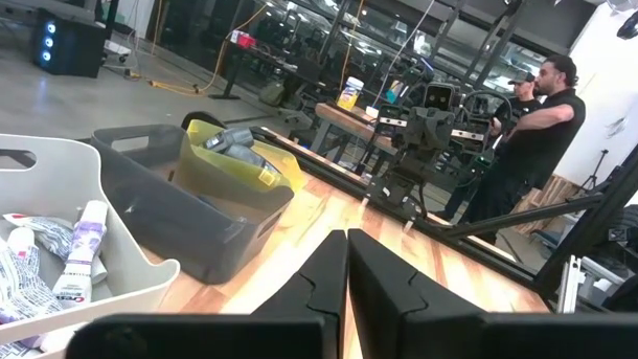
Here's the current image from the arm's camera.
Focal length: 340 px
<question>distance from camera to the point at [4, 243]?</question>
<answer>10.4 inches.</answer>
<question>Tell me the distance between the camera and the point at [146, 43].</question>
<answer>194.1 inches.</answer>
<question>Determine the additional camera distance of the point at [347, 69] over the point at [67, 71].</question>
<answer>45.7 inches.</answer>
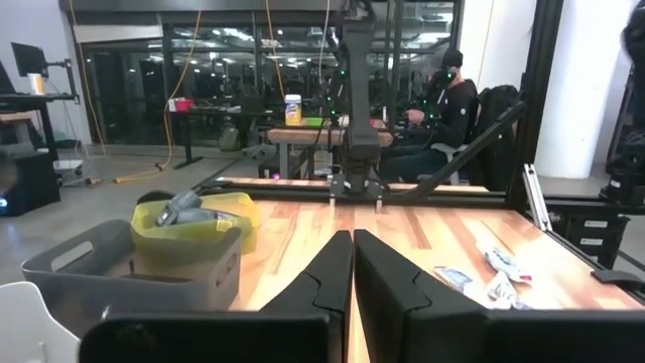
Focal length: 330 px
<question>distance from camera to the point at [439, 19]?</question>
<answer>150.0 inches.</answer>
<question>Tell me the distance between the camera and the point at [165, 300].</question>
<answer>12.3 inches.</answer>
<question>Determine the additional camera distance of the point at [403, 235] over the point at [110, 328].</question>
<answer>22.3 inches.</answer>
